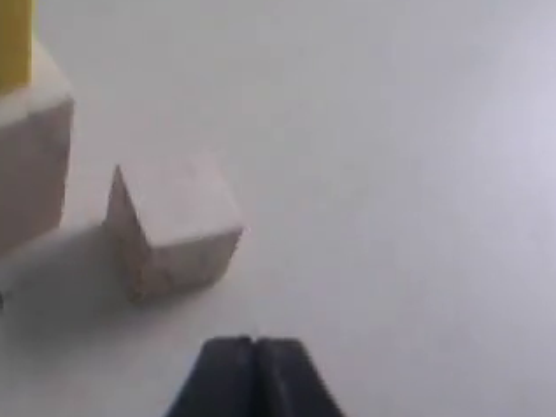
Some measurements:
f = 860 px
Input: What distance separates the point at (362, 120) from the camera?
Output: About 17 in.
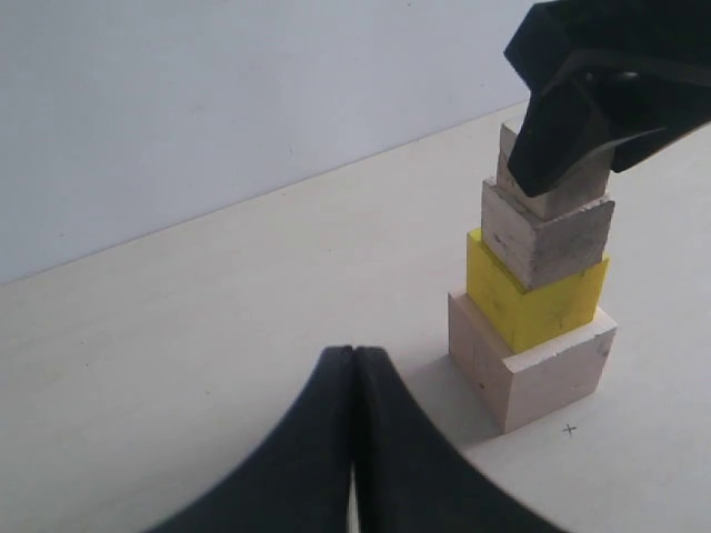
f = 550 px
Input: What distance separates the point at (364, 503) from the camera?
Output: About 3 in.
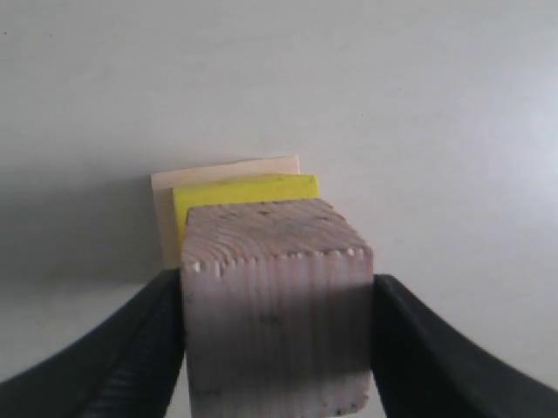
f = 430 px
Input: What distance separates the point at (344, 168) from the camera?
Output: About 13 in.
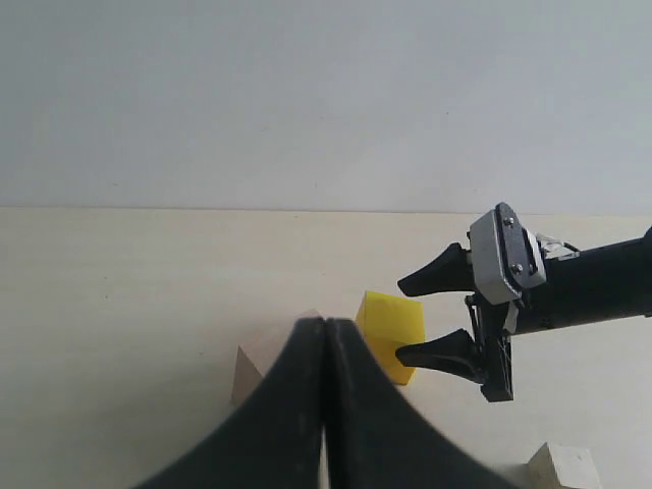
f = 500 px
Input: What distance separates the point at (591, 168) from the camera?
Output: About 31 in.
